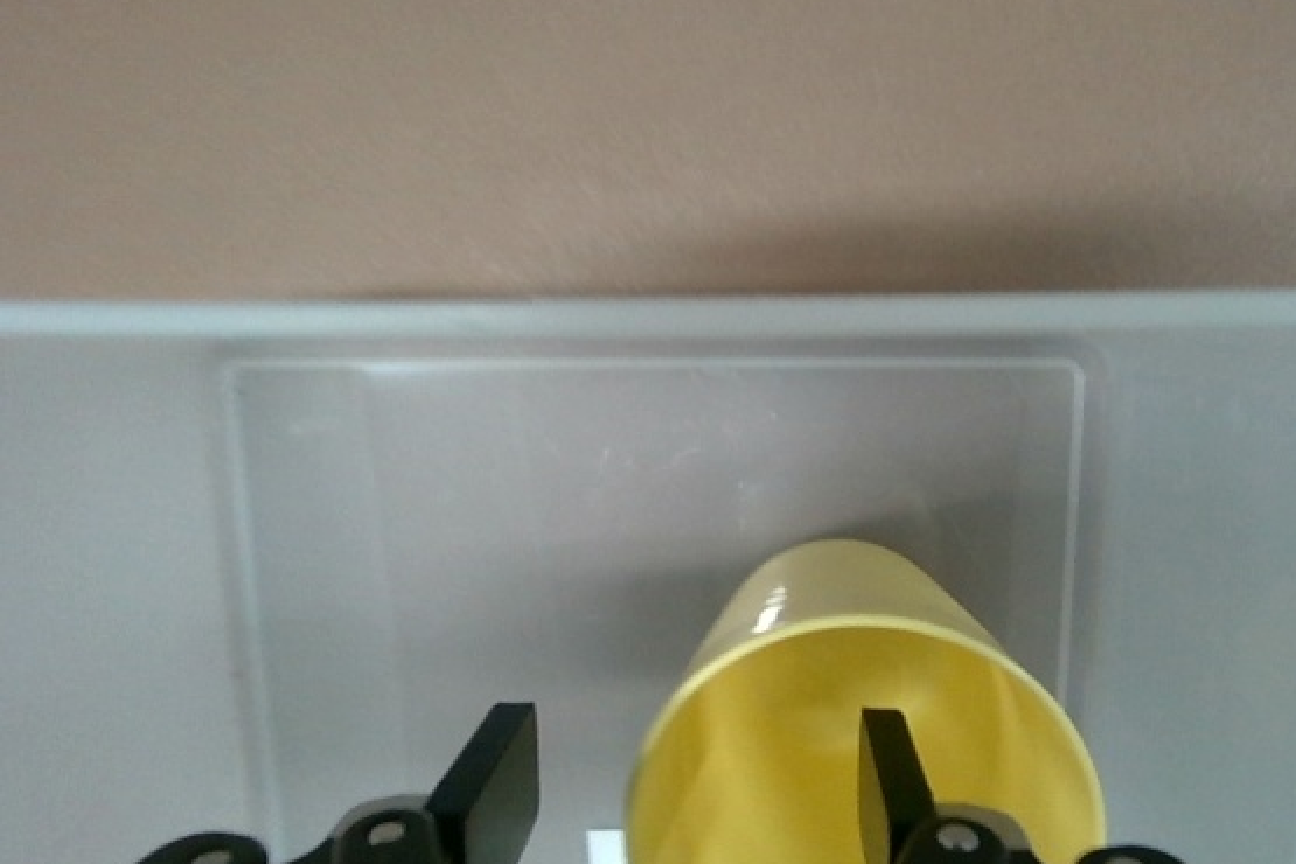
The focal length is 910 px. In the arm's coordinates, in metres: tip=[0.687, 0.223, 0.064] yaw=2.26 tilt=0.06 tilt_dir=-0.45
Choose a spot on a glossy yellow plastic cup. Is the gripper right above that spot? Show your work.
Glossy yellow plastic cup: pixel (743, 830)
Spot straight below the gripper: (712, 725)
Error right in the picture ~ 0.006 m
Error up in the picture ~ -0.021 m
Picture right, in the arm's axes = (cos(yaw), sin(yaw)) = (cos(2.26), sin(2.26)) = (-0.636, 0.772)
Picture up, in the arm's axes = (-sin(yaw), cos(yaw)) = (-0.772, -0.636)
Move = error right * picture right + error up * picture up = 0.006 * (-0.636, 0.772) + (-0.021) * (-0.772, -0.636) = (0.012, 0.018) m
New position = tip + move = (0.687, 0.223) + (0.012, 0.018) = (0.699, 0.241) m
Distance to move = sqrt(0.012**2 + 0.018**2) = 0.022 m
Lined up (within 0.02 m)? 0.022 >= 0.02, so no
